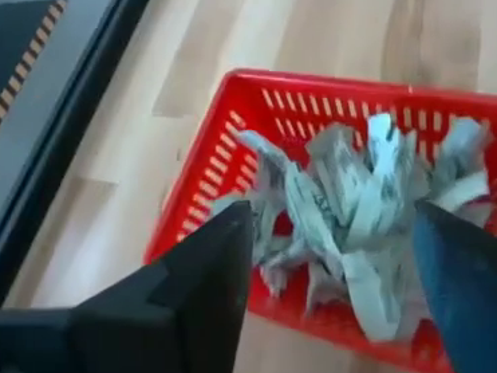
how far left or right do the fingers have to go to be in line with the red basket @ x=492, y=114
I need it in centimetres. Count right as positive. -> 7.5
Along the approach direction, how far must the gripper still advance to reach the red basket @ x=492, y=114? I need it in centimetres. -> 8.3
